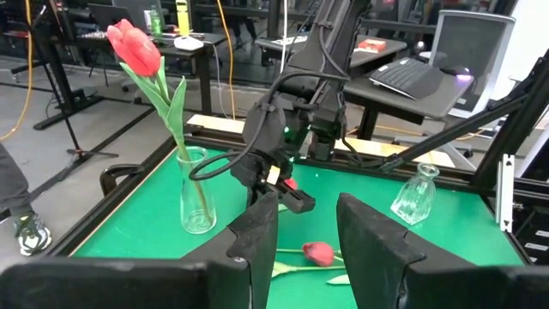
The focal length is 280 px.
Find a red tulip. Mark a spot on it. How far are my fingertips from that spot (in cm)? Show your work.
Where the fingertips would meet: pixel (302, 205), depth: about 11.0 cm
Red tulip: pixel (135, 50), depth: about 25.6 cm
Forward = object depth - fingertip depth = 25.6 - 11.0 = 14.6 cm
Right of the fingertips: about -14.1 cm
Down from the fingertips: about -11.8 cm
Straight-line distance = sqrt(forward^2 + right^2 + down^2) = sqrt(14.6^2 + (-14.1)^2 + (-11.8)^2) = 23.5 cm
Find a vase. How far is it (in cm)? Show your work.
Position in the image: (413, 202)
Opposite edges: (404, 219), (435, 166)
Apparent size = sqrt((435 - 404)^2 + (219 - 166)^2) = 61 px
Actual size: about 11.6 cm
Depth = focal length * actual size / apparent size = 280 * 11.6 / 61 = 53.2 cm
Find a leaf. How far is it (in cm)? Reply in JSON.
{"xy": [340, 280], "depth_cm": 41.1}
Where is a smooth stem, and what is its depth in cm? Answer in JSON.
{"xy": [182, 147], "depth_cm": 38.0}
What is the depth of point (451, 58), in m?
1.876
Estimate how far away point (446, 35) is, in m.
1.834
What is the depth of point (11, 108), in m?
2.518
